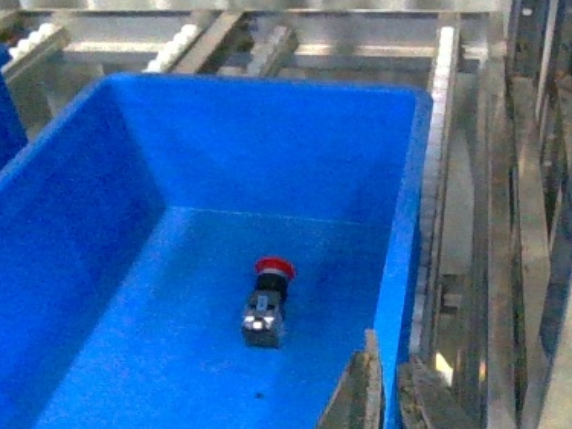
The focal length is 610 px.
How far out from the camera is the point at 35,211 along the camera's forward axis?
0.551 meters

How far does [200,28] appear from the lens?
102.7 centimetres

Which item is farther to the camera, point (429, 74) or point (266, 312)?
point (429, 74)

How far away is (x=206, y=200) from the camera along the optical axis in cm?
72.4

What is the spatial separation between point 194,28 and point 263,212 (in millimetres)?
451

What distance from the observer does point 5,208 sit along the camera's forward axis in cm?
51.3

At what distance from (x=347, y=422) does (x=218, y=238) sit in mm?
621

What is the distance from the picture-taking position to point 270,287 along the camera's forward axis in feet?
1.920

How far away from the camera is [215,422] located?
505 millimetres

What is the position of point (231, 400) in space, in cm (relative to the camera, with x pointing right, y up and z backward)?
(-4.6, -15.9, -51.9)

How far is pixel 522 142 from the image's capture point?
0.841 meters

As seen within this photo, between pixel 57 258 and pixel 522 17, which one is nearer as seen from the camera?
pixel 57 258

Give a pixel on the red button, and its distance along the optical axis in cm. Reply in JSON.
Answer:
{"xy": [269, 299], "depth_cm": 56.5}

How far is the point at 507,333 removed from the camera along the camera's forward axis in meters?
0.541

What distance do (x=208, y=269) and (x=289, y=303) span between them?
10.5 cm

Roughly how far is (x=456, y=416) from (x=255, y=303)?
1.614ft

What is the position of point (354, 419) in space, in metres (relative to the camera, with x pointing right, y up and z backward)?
(0.009, -0.027, -0.079)
